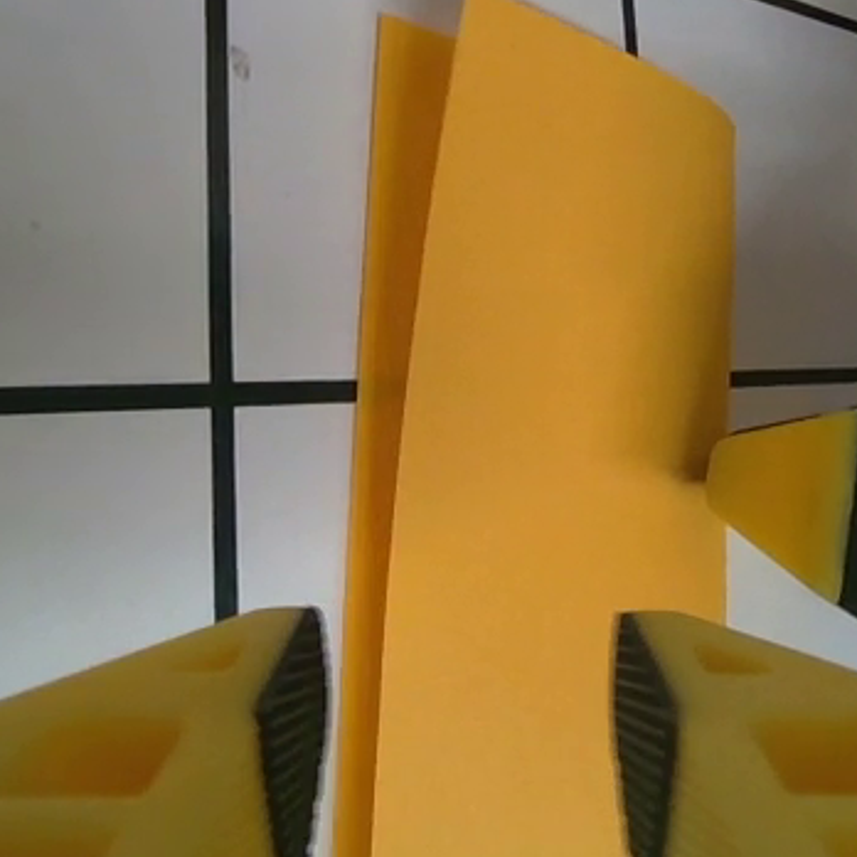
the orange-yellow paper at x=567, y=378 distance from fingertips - 10.9cm.
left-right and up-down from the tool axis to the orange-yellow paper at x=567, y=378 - Right: 2.1cm, then down: 3.1cm.
